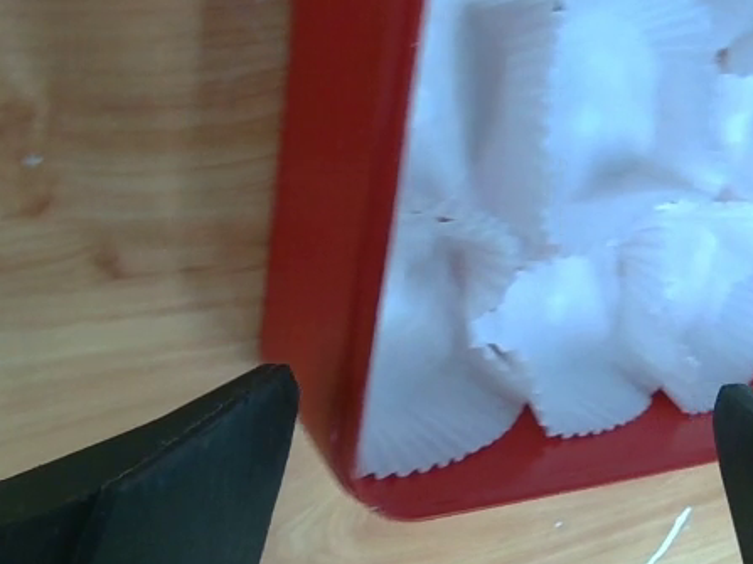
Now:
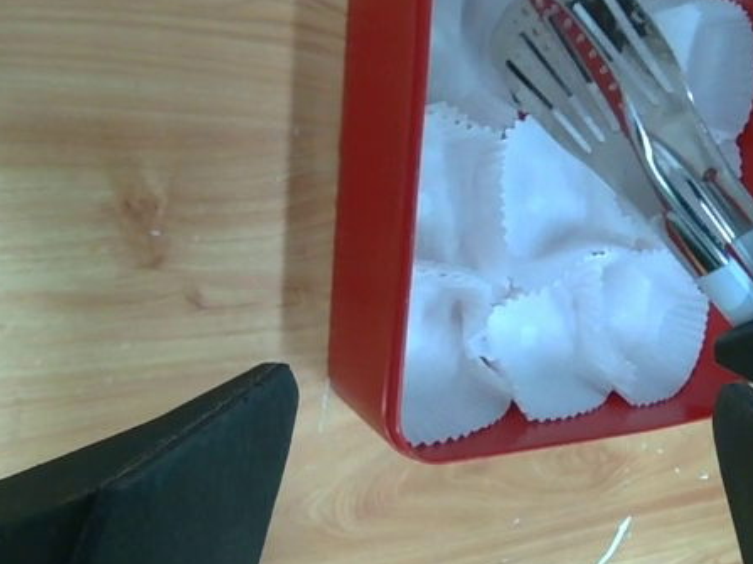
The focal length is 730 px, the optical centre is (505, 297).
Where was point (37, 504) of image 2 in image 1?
on the gripper
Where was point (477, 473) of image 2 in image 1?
hidden
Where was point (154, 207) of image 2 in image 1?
[26, 119]
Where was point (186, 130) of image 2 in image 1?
out of view
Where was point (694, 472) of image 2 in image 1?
out of view
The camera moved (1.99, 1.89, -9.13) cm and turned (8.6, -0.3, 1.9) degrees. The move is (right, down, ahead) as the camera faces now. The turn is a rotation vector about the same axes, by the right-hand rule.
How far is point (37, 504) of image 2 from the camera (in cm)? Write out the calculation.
In image 1: it moves with the camera, so can't triangulate
Depth ~ 7.6 cm
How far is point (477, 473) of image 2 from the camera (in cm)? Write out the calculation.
In image 1: hidden, so can't triangulate
Depth ~ 33.8 cm
